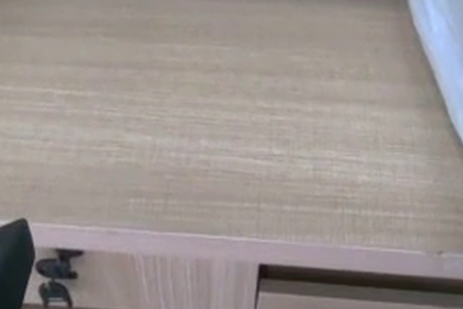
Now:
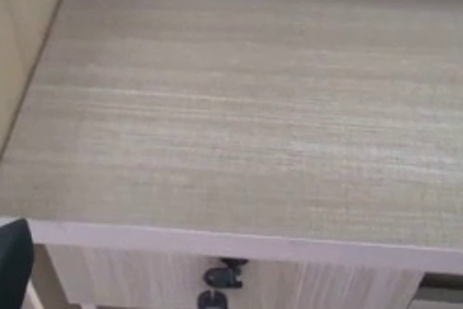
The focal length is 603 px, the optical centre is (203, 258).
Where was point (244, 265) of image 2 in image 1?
[78, 256]
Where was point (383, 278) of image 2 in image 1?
[220, 269]
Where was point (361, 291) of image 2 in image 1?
[204, 283]
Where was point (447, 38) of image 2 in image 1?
[300, 33]
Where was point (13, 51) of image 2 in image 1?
out of view
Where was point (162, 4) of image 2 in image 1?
[24, 1]
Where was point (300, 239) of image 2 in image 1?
[114, 228]
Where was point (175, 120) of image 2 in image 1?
[14, 113]
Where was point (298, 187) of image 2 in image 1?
[123, 177]
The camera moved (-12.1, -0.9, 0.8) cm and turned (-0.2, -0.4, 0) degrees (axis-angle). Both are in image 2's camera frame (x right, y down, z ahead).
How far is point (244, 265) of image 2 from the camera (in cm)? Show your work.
Match in image 1: (78, 256)
Lens distortion: small
Corrected for the turn = (78, 256) rotated by (0.2, 0.4, 0) degrees = (82, 254)
Shift in x = 82 - 244 = -162 px
Pixels from centre = 82 - 203 = -121 px
Depth = (focal length * move right - pixels from centre * move ahead) / shift = (603 * (-12.1) - (-121) * 0.8) / (-162) = (-7296.3 - (-96.8)) / (-162) = -7199.5 / (-162) = 44.4 cm
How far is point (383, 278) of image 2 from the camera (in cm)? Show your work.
Match in image 1: (220, 269)
Lens distortion: small
Corrected for the turn = (220, 269) rotated by (0.2, 0.4, 0) degrees = (224, 267)
Shift in x = 224 - 383 = -159 px
Pixels from centre = 224 - 203 = 21 px
Depth = (focal length * move right - pixels from centre * move ahead) / shift = (603 * (-12.1) - 21 * 0.8) / (-159) = (-7296.3 - 16.8) / (-159) = -7313.1 / (-159) = 46.0 cm
